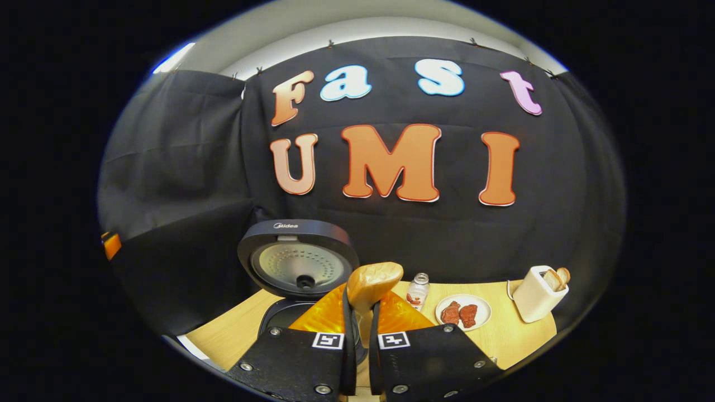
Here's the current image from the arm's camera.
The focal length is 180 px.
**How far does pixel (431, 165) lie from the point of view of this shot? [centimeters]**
59.5 centimeters from the camera.

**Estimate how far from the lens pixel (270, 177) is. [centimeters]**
Estimated at 95.7 centimeters.

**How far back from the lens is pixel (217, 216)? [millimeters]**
About 715 millimeters from the camera.

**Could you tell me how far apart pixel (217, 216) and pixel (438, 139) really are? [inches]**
roughly 43.4 inches

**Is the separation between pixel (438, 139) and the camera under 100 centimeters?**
Yes.

